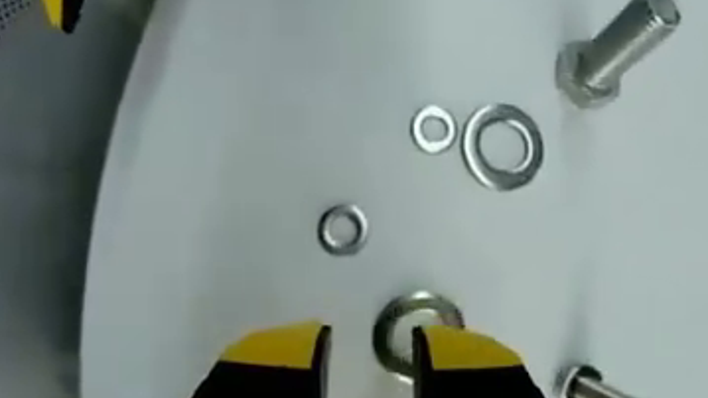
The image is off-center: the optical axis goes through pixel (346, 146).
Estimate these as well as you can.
<question>Estimate where the small washer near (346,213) is relative to the camera in 3D, returning x, y, z in cm with axes x right, y down, z forward.</question>
<answer>(-0.3, 2.7, 15.9)</answer>
<question>Please provide the camera-relative position of the large bolt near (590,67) as an (x, y, z) triple in cm, using the convention x right, y down, z forward.</question>
<answer>(9.9, -3.2, 15.3)</answer>
